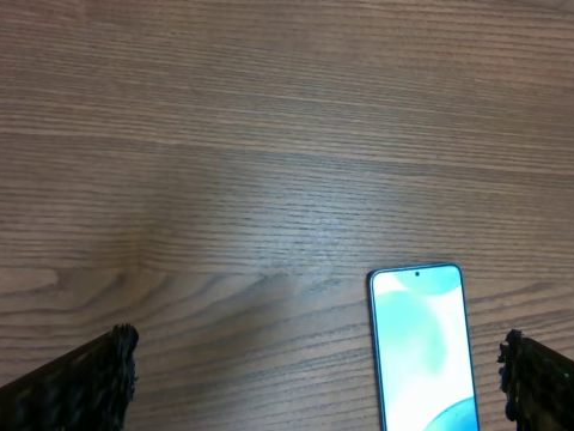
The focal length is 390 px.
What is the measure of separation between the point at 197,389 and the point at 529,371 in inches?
8.97

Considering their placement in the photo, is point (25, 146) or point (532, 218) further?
point (532, 218)

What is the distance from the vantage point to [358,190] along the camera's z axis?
0.969 feet

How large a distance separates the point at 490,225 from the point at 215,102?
0.239 meters

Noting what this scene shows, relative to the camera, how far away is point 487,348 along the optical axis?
29.3 centimetres

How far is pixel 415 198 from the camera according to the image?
0.301 m

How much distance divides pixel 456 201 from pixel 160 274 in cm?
23.0

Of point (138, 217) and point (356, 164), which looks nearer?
point (138, 217)

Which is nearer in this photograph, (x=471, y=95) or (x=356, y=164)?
(x=356, y=164)

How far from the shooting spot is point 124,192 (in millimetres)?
273

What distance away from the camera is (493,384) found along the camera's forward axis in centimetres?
29.0

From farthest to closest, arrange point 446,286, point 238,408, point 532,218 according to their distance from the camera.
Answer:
1. point 532,218
2. point 446,286
3. point 238,408

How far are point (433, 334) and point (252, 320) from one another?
133mm

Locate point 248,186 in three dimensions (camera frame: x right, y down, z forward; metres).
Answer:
(-0.027, -0.021, 0.285)

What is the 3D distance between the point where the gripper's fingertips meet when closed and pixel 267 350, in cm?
18.8

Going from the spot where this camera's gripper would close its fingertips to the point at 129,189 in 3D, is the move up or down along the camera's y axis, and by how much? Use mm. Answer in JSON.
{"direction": "up", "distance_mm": 51}

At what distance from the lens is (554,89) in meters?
0.333

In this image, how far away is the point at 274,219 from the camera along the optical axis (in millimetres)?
284

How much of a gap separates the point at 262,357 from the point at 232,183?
0.404ft

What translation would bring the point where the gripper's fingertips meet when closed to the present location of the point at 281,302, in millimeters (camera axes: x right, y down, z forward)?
(-11, 28, 182)

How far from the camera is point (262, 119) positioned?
0.292 metres

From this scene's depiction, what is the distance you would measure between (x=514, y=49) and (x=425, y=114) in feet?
0.380

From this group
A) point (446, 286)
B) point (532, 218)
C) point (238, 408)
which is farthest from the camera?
point (532, 218)

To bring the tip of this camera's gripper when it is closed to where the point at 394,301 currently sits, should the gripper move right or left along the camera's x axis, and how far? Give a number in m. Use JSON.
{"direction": "right", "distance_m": 0.071}

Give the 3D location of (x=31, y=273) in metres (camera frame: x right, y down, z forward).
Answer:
(-0.160, 0.037, 0.259)

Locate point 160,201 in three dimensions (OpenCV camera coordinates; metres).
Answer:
(-0.086, -0.009, 0.275)

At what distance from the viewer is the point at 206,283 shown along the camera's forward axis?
272 mm
